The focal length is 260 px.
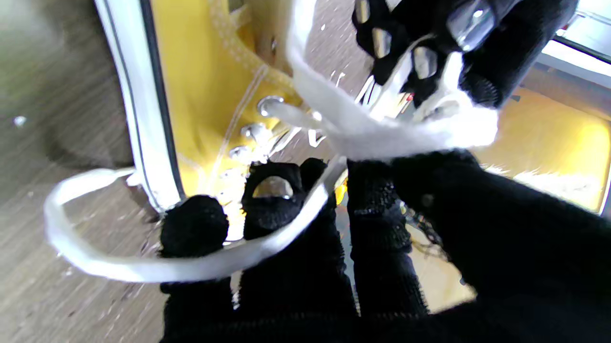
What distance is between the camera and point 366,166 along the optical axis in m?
0.098

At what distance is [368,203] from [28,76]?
0.132 m

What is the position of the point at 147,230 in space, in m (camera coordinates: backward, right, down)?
(-0.193, -0.116, 0.041)

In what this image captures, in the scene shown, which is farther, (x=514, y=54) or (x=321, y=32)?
(x=321, y=32)

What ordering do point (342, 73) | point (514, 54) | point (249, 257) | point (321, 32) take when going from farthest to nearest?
point (342, 73) > point (321, 32) > point (514, 54) > point (249, 257)

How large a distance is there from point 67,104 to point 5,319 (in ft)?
0.401

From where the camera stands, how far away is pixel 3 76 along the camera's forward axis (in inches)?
3.38

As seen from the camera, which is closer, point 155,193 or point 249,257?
point 249,257

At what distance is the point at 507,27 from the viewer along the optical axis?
11.9 centimetres

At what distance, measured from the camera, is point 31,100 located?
96mm

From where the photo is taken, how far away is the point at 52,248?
13.5 cm

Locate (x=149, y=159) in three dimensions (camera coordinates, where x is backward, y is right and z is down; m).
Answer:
(-0.151, -0.089, -0.010)

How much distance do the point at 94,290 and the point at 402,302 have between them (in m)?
0.203

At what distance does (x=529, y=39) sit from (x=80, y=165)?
0.218m

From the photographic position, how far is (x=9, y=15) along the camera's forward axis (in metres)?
0.080

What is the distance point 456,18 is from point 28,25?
0.521 ft

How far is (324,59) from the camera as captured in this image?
0.961 ft

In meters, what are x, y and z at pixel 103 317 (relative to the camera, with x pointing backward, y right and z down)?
(-0.202, -0.157, 0.112)

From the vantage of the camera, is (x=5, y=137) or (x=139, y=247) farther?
(x=139, y=247)

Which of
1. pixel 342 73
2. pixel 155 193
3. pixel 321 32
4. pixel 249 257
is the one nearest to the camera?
pixel 249 257

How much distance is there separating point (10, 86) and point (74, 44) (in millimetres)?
26

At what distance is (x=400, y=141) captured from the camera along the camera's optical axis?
91mm

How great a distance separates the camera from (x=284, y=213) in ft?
0.280
